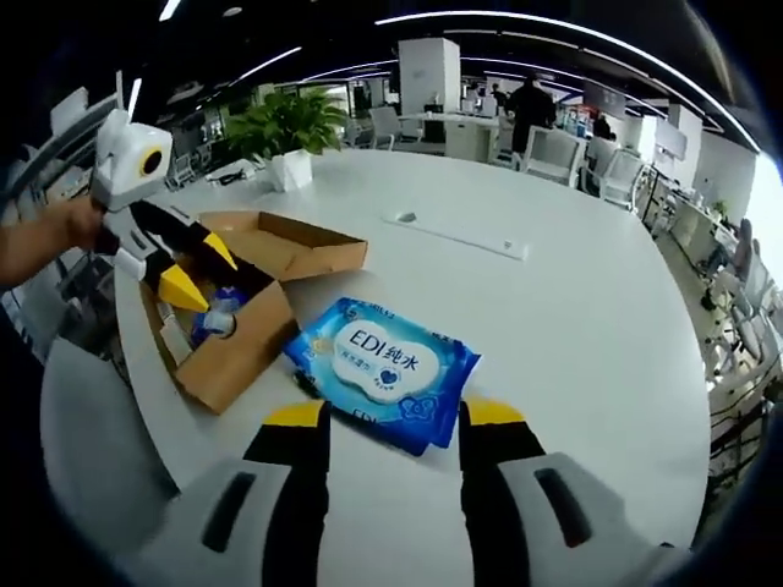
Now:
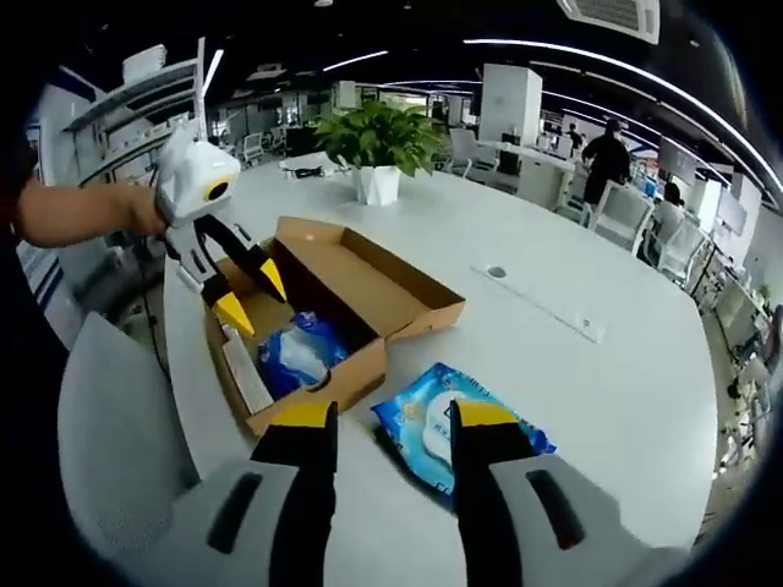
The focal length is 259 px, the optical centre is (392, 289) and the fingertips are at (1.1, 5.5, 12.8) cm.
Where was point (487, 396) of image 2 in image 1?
[393, 318]
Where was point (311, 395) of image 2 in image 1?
[225, 343]
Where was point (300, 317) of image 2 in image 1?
[222, 291]
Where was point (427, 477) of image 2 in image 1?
[343, 405]
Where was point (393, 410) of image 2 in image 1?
[301, 347]
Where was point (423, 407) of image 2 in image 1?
[331, 340]
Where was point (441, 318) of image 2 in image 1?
[339, 260]
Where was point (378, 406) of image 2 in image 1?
[287, 346]
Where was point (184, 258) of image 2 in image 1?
[123, 240]
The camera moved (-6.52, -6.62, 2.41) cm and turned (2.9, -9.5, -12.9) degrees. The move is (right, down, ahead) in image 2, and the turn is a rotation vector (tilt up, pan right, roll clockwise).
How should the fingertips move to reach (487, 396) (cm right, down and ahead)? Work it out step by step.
In image 1: (393, 318)
Lens distortion: too large to triangulate
Depth: about 25.0 cm
Right of the camera: about 10.3 cm
Down from the camera: about 11.7 cm
From the fingertips = (right, down, depth) - fingertips = (10.3, 11.7, 25.0) - (1.1, 5.5, 12.8) = (9.2, 6.2, 12.2) cm
Would closing now pinch that exact spot? no
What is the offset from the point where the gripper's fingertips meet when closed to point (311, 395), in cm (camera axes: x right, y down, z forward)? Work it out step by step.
In image 1: (225, 343)
Lens distortion: too large to triangulate
Depth: about 21.2 cm
Right of the camera: about -7.4 cm
Down from the camera: about 9.6 cm
From the fingertips = (right, down, depth) - fingertips = (-7.4, 9.6, 21.2) - (1.1, 5.5, 12.8) = (-8.5, 4.1, 8.4) cm
Would closing now pinch that exact spot? no
